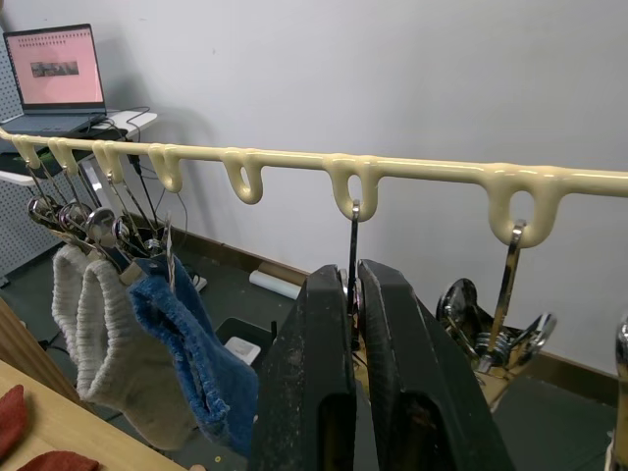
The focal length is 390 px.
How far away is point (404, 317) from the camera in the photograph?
7.4 centimetres

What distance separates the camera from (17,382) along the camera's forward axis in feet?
1.234

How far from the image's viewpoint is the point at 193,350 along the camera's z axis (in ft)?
0.626

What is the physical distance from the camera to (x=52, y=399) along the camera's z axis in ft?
1.149

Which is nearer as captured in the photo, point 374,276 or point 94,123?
point 374,276

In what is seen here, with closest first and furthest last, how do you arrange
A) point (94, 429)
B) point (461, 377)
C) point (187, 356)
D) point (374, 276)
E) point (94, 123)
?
1. point (461, 377)
2. point (374, 276)
3. point (187, 356)
4. point (94, 429)
5. point (94, 123)

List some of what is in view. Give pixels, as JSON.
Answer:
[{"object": "metal clip", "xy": [353, 226]}]

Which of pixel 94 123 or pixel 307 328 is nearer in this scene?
pixel 307 328

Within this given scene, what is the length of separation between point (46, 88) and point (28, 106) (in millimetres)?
103

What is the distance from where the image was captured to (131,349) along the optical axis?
0.780 feet

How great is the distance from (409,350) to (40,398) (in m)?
0.414

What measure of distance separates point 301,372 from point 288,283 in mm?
1220

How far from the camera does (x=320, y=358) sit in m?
0.065

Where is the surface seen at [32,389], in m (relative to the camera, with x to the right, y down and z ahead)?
(-0.269, 0.146, 0.362)

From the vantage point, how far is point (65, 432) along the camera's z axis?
1.061 feet

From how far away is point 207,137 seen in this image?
1.163 meters

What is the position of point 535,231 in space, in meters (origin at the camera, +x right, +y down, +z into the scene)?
(0.063, -0.001, 0.108)

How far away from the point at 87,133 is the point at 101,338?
96.6cm
